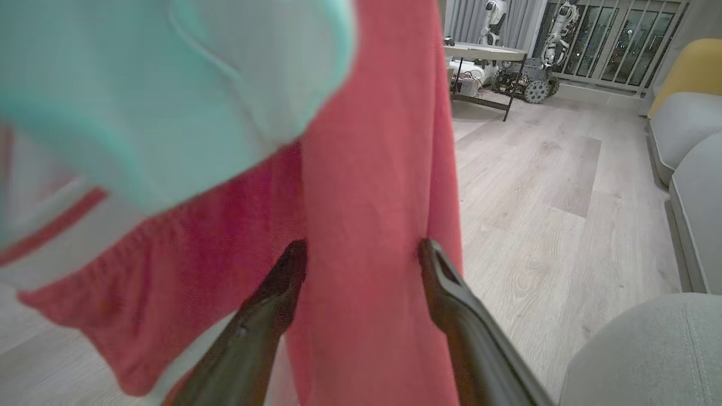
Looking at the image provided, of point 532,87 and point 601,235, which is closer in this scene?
point 601,235

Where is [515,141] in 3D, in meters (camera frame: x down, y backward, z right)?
(-0.379, -1.747, 0.958)

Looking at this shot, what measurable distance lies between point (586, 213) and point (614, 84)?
8.888 feet

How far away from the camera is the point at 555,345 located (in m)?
0.64

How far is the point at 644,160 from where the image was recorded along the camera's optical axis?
1.61m

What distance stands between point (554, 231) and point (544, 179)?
1.442 feet

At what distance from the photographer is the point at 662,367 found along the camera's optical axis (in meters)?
0.28

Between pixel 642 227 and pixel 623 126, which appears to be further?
pixel 623 126

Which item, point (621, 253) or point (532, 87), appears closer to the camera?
point (621, 253)

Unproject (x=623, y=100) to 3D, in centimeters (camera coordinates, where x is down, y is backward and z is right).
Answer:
(-100.1, -266.5, 253.9)

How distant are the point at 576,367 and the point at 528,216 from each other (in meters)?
0.73

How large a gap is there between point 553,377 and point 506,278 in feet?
0.89

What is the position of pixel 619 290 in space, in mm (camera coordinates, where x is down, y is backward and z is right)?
(249, -783, 732)

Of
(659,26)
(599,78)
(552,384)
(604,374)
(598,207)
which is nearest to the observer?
(604,374)

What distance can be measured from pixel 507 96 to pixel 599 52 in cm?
106.3

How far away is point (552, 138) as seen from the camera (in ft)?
6.09

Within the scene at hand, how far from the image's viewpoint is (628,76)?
270.6cm

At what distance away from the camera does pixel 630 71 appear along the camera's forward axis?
2690mm

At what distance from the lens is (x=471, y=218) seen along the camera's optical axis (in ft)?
3.42

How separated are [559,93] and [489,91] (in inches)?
29.86

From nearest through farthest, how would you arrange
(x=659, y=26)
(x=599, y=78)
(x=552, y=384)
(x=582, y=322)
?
(x=552, y=384) < (x=582, y=322) < (x=659, y=26) < (x=599, y=78)

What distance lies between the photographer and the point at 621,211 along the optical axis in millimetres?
1134

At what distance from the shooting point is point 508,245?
927 millimetres
